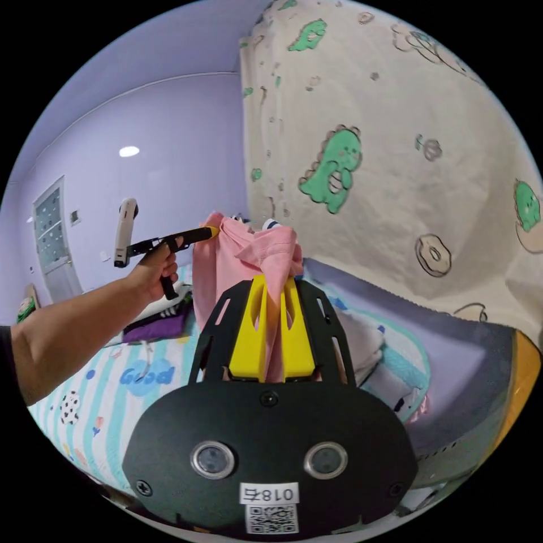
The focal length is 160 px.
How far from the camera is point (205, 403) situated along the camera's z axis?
0.135 feet

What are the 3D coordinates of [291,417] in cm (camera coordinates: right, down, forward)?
(0.6, 4.4, 3.9)

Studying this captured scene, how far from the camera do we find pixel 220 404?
0.137 ft

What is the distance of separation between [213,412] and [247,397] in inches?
0.50

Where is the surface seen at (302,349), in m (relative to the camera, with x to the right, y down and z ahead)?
(0.013, 0.032, 0.068)

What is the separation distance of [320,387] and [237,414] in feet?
0.10

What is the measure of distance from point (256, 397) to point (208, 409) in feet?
0.06

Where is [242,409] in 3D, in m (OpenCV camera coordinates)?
(-0.010, 0.043, 0.041)

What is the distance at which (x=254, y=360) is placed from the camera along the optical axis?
63 millimetres

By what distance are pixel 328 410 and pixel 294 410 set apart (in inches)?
0.46

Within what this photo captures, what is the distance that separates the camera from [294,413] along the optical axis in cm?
4.1

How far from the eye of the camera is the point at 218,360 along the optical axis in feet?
0.20

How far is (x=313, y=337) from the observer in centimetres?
7.3

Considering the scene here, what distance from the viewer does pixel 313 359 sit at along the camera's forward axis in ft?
0.21

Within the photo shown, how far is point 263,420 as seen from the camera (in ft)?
0.13

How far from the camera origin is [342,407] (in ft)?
0.13
